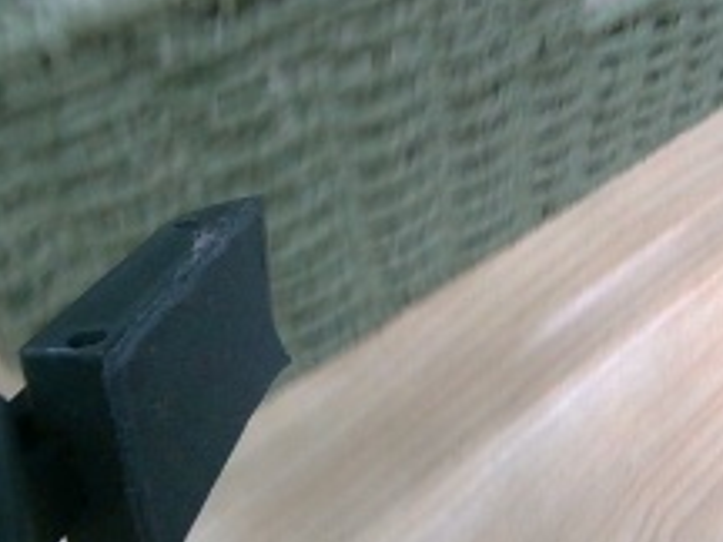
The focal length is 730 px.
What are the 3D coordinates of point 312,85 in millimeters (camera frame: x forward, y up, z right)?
(147, 37, -9)

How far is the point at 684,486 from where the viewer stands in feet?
0.60

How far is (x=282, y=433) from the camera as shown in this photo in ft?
0.67

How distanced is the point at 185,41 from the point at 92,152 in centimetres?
2.5

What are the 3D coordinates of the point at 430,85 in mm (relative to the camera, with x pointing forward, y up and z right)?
(165, 43, 16)

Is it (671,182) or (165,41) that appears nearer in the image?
(165,41)

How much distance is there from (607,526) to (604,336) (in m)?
0.06

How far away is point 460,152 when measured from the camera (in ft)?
0.61

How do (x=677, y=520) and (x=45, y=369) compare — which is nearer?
(x=45, y=369)

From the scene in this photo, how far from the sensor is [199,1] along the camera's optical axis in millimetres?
123

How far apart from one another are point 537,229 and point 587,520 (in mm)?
93

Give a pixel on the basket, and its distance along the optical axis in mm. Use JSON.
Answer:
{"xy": [333, 105], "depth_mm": 154}

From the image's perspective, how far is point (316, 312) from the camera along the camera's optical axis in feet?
0.64

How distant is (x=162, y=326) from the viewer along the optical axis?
76 millimetres

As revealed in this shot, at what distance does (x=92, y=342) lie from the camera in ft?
0.24

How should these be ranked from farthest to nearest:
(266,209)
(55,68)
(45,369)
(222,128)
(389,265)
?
(389,265) > (266,209) > (222,128) > (55,68) > (45,369)

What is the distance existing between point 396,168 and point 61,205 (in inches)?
2.93

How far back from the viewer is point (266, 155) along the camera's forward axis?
0.15 metres
